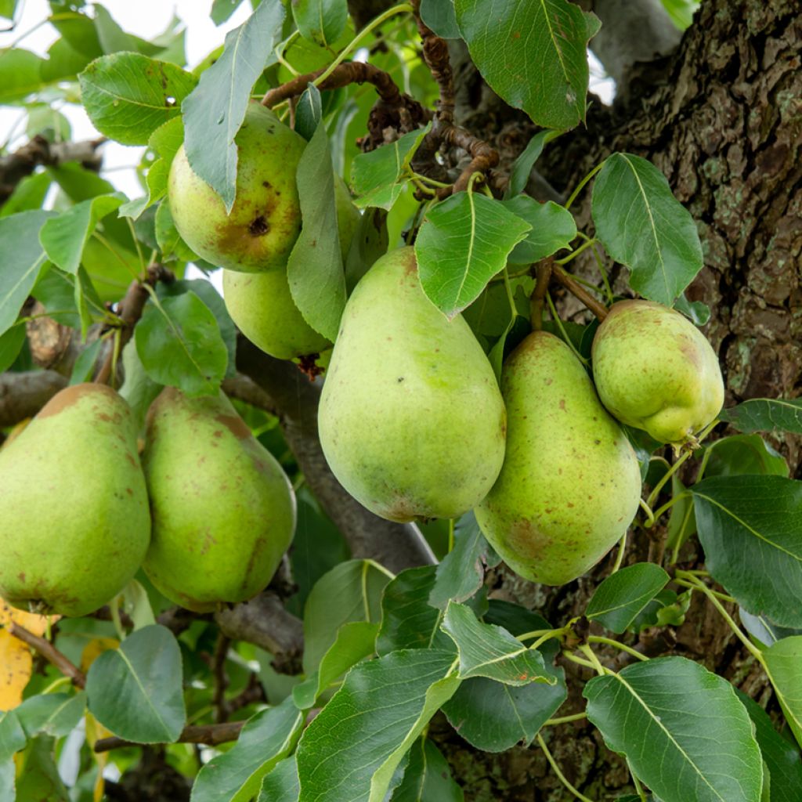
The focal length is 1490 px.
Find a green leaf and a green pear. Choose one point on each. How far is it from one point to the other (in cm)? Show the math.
Green leaf: at (318, 242), depth: about 57.1 cm
Green pear: at (410, 402), depth: about 51.7 cm
Gap across the image: about 7.0 cm
Depth gap = 57.1 - 51.7 = 5.4 cm
Total distance = sqrt(gap across the image^2 + depth gap^2) = sqrt(7.0^2 + 5.4^2) = 8.8 cm
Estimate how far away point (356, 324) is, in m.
0.55
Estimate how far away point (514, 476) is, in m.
0.54
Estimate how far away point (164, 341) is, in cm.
72.4
